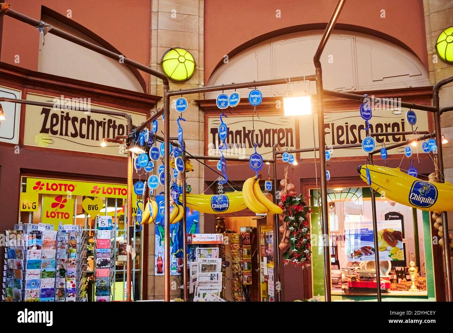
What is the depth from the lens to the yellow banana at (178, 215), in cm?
637.1
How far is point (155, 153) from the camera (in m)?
5.57
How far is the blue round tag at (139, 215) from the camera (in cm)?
652.7
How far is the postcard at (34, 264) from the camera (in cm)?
710.5
